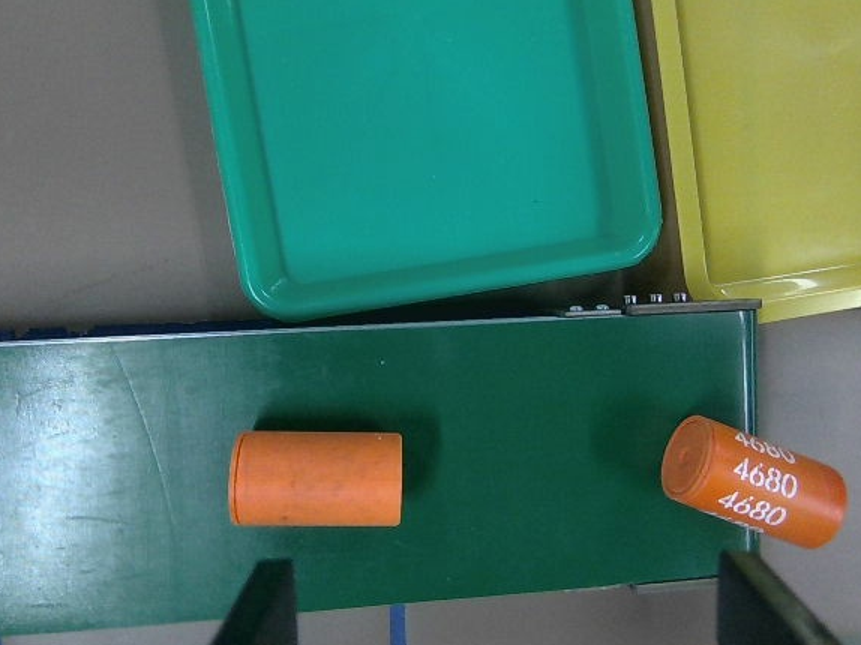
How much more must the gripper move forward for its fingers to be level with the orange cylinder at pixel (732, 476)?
18.4 centimeters
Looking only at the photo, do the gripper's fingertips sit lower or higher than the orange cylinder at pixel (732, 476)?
lower
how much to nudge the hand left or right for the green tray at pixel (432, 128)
2.3 centimeters to the left
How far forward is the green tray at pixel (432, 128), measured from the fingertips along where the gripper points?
28.2 centimeters
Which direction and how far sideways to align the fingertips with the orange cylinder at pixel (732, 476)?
12.8 centimeters to the right
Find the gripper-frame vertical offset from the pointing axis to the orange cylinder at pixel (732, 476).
4.1 centimeters down
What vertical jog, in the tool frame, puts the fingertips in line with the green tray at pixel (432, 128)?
14.4 centimeters up
